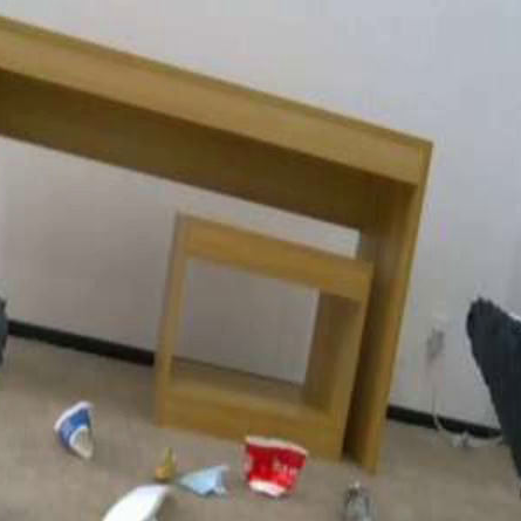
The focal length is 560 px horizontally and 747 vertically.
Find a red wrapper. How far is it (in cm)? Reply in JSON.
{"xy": [276, 461], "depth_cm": 137.6}
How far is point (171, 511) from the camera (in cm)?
119.7
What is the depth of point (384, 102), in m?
2.183
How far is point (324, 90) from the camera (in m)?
2.155
